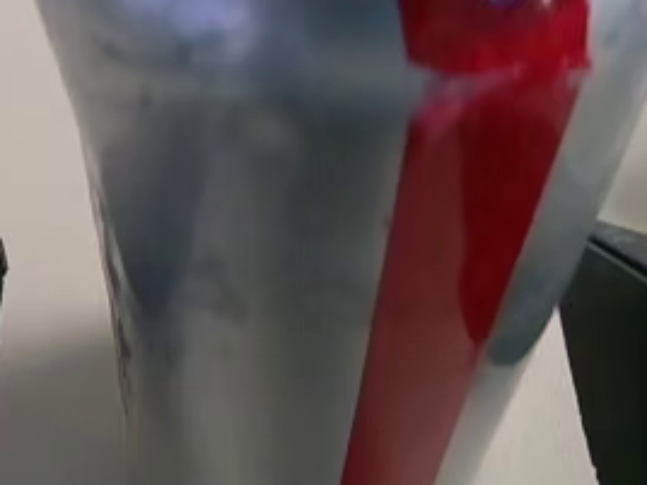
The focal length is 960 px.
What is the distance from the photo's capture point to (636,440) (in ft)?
0.346

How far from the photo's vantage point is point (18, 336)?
0.166 meters

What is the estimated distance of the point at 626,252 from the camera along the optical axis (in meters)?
0.108

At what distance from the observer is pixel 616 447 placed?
110mm

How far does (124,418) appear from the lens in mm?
158
